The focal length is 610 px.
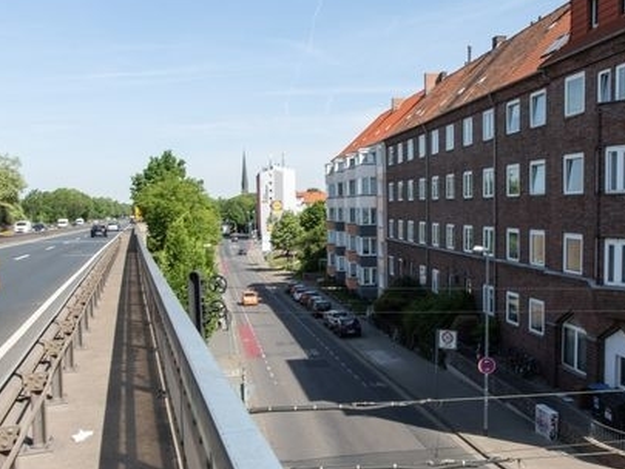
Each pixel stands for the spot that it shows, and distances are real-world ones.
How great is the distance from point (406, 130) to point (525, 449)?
2577cm

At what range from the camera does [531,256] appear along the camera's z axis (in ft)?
79.1

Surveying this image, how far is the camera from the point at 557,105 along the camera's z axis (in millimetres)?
21705

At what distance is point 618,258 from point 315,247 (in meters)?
56.2

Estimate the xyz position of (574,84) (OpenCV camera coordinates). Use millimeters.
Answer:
(9410, -5362, 20574)

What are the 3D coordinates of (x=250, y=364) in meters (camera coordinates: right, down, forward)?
(-3.03, 6.77, 32.80)

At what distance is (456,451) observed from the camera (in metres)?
18.9

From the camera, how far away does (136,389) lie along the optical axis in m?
6.14

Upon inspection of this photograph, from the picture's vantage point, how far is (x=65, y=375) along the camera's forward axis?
264 inches

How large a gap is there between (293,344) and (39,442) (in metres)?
32.4

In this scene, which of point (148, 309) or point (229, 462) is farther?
point (148, 309)

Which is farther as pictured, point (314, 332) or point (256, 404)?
point (314, 332)

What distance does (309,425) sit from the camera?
22255 mm

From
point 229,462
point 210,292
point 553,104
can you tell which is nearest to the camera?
point 229,462

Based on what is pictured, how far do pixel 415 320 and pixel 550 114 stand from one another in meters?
14.2

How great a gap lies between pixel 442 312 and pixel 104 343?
79.8 feet

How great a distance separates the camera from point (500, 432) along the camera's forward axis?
20.2 meters

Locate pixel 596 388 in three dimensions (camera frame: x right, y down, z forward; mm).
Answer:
(9237, 4917, 19166)

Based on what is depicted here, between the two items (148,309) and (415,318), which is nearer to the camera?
(148,309)

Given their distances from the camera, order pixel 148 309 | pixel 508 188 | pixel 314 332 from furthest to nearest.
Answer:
pixel 314 332 > pixel 508 188 > pixel 148 309

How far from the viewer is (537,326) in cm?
2390

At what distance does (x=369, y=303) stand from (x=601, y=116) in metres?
30.2

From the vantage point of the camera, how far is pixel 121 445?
4.80m
